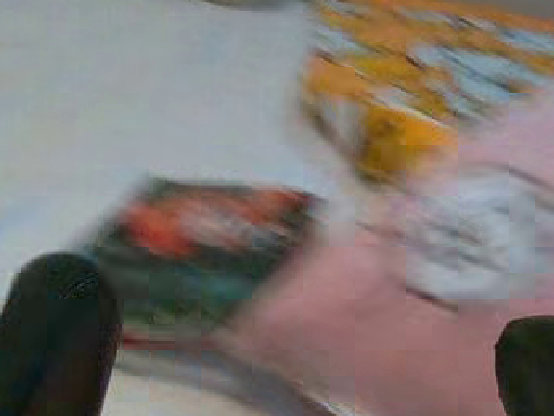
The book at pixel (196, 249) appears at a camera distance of 16 inches.
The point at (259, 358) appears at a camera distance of 12 inches.
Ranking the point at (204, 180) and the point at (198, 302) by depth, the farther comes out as the point at (204, 180).
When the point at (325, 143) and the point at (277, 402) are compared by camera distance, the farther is the point at (325, 143).
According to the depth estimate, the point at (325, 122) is 27 inches from the camera.
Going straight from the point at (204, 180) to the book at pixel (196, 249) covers 5 inches.
